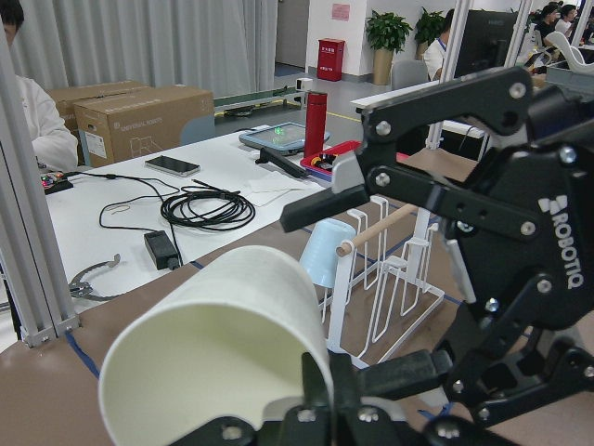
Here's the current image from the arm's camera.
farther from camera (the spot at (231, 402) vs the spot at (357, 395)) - The spot at (231, 402).
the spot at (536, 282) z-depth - 163 mm.
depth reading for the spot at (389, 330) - 648 mm.
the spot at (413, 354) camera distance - 196 mm.
